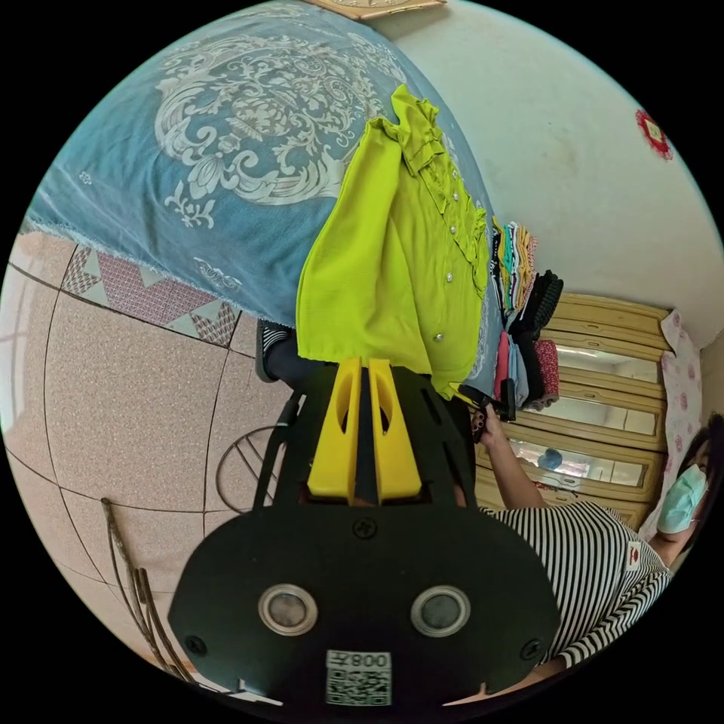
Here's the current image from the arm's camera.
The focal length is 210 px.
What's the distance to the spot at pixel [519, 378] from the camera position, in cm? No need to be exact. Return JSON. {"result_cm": 143}
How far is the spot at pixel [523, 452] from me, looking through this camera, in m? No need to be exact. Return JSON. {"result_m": 1.70}
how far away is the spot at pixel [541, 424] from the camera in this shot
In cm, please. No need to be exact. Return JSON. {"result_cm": 164}
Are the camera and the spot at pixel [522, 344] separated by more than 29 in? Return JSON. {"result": true}
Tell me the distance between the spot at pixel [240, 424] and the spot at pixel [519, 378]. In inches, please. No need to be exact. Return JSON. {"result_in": 77}
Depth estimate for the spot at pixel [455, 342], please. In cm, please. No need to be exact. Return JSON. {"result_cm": 64}
